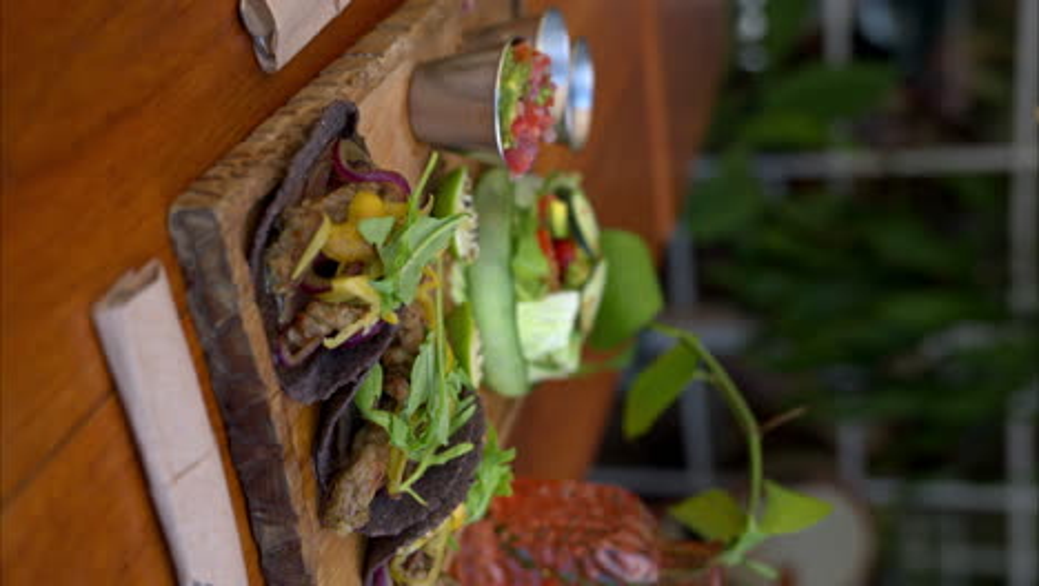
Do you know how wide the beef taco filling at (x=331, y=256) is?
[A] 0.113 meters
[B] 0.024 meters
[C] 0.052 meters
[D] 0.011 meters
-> C
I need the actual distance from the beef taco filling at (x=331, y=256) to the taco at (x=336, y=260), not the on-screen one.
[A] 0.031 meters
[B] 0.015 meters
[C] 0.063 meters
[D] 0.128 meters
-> B
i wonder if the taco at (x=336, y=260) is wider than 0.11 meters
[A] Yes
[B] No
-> B
